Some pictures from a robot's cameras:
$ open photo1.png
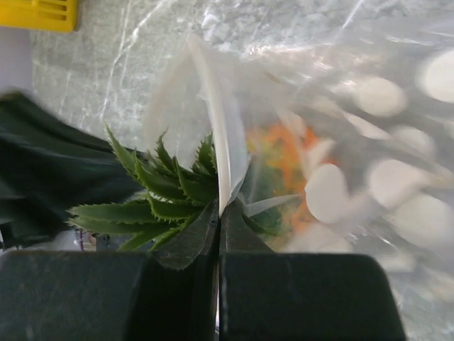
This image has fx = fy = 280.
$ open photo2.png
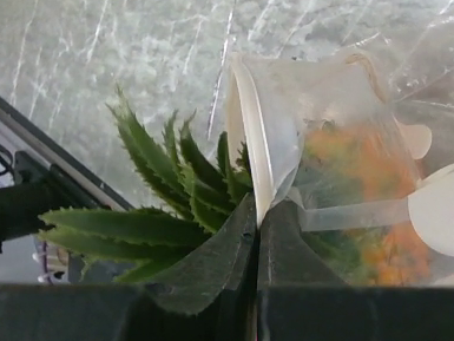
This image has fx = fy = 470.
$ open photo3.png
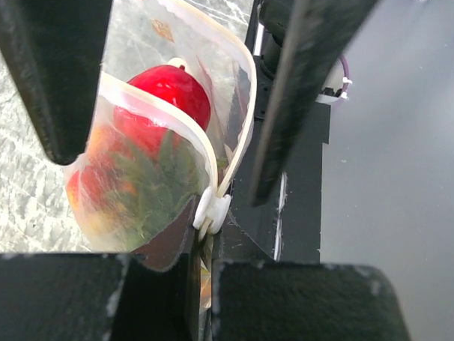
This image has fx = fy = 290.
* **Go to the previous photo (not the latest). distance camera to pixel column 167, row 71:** 40.4 cm
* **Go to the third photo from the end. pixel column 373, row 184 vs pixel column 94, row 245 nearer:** pixel column 373, row 184
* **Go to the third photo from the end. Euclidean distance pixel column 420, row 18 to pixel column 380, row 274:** 23.4 cm
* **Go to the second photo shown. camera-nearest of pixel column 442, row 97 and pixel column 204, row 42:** pixel column 442, row 97
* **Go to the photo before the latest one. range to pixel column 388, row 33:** 25.2 cm
